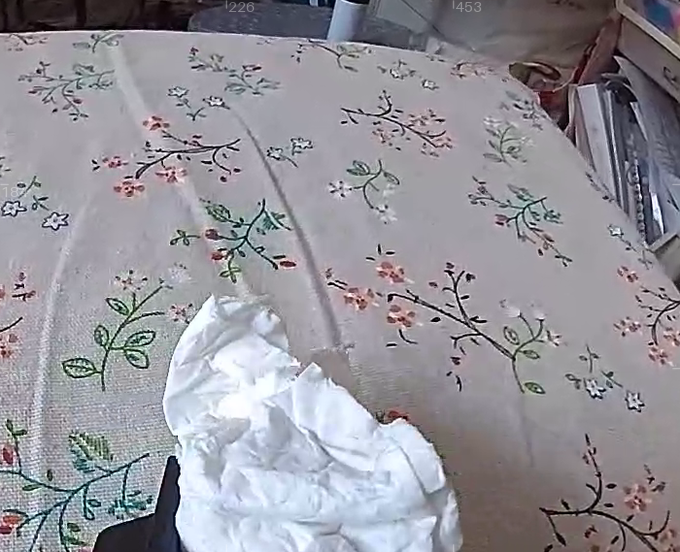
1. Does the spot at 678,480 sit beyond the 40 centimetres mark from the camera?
no
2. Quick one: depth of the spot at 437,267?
~21.6 centimetres
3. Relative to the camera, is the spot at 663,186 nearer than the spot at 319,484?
no
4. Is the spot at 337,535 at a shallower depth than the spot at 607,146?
yes
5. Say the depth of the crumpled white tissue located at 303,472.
~8.9 centimetres
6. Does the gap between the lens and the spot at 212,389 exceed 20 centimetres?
no
